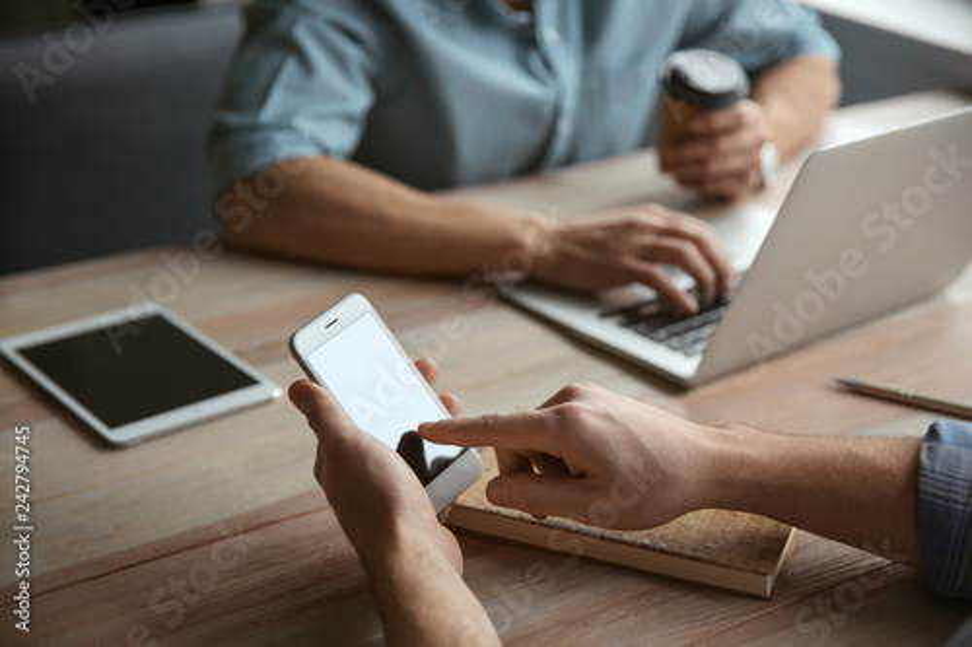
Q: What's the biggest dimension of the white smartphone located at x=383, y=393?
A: The maximum extent of the white smartphone located at x=383, y=393 is roughly 14.1cm.
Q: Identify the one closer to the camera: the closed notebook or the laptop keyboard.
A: Between the closed notebook and the laptop keyboard, the one that comes first in depth is the closed notebook.
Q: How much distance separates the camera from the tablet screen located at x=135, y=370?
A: Seen from the camera, the tablet screen located at x=135, y=370 lies at a depth of 125.4cm.
